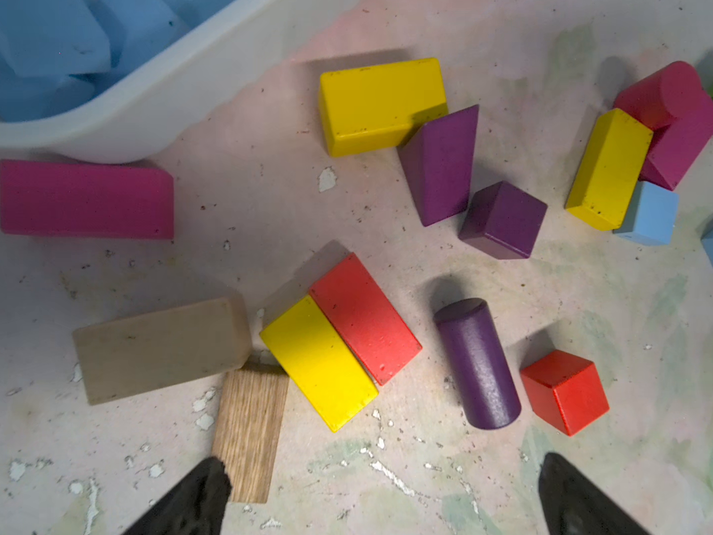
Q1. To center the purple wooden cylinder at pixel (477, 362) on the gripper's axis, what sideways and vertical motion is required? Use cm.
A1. right: 4.8 / down: 2.7

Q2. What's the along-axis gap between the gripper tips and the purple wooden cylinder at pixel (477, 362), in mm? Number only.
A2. 68

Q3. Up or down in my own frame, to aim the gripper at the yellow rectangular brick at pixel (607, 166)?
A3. up

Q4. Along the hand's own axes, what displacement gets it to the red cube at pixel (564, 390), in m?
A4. right: 0.098 / down: 0.048 / forward: 0.070

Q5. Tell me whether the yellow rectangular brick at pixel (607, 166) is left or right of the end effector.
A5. right

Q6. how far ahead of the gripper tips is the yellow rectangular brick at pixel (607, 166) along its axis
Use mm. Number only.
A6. 137

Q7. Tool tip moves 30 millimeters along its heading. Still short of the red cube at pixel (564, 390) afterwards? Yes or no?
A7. Yes.

